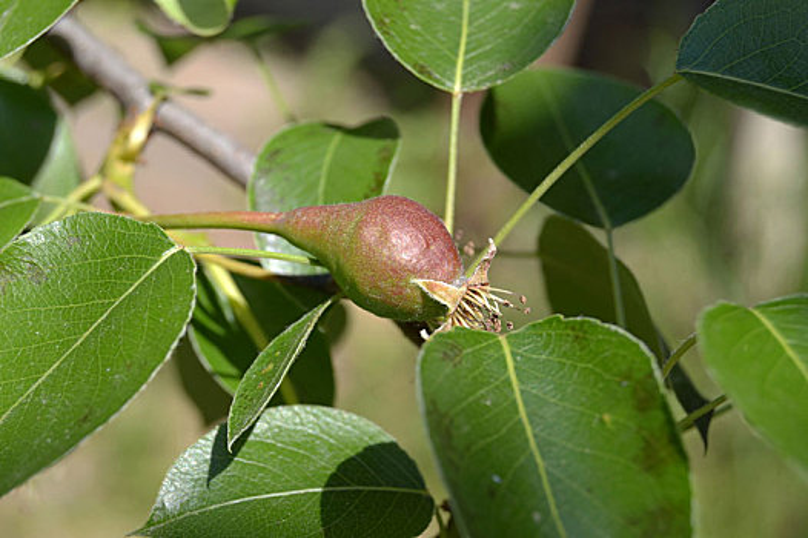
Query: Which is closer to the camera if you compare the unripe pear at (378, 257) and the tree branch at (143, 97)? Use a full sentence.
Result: Checking the unripe pear at (378, 257) against the tree branch at (143, 97), the one with less depth is the unripe pear.
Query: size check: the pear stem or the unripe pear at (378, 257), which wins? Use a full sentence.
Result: Of the two objects, the pear stem and the unripe pear at (378, 257), the larger is the unripe pear.
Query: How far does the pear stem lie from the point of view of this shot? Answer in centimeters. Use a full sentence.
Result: The pear stem sits 17.3 cm from the camera.
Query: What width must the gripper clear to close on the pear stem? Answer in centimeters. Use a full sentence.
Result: The pear stem is approximately 0.2 cm in width.
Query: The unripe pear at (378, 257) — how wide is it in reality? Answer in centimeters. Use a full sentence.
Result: Edge to edge, the unripe pear at (378, 257) spans 1.5 cm.
